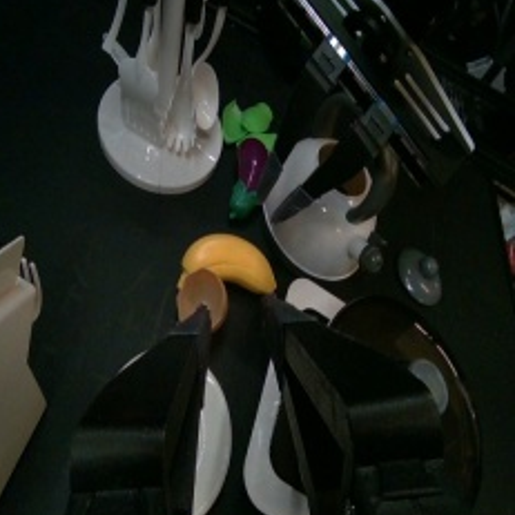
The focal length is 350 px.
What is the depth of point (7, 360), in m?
0.173
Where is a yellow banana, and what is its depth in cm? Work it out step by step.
Location: (235, 259)
Edge pixels: (187, 250), (271, 270)
Apparent size = sqrt((271 - 187)^2 + (270 - 250)^2) = 86 px
Actual size ≈ 7.7 cm
Depth = focal length * actual size / apparent size = 350 * 7.7 / 86 = 31.3 cm
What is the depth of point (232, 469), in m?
0.261
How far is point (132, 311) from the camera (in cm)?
28.9
